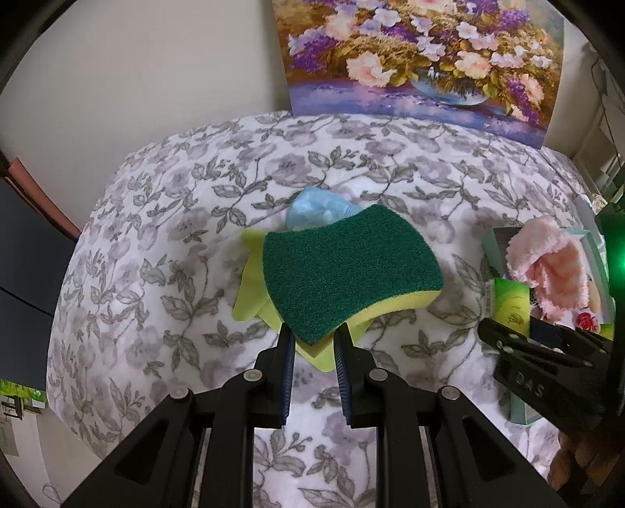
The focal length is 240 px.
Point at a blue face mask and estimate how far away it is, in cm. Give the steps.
Location: (313, 208)
Edges: (286, 211), (348, 201)
Size in the image = sqrt((348 - 286)**2 + (211 - 201)**2) = 63 px
Real size ~ 7.2 cm
Distance = focal length * real size / size in the image = 240 * 7.2 / 63 = 27.4 cm
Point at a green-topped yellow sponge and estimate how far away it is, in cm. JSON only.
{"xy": [347, 269], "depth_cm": 12.3}
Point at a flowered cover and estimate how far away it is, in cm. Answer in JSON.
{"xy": [194, 196], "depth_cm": 33.8}
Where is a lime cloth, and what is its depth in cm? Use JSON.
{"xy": [250, 281], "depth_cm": 25.4}
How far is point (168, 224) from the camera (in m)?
0.321
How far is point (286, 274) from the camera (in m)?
0.125
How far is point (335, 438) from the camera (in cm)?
18.3
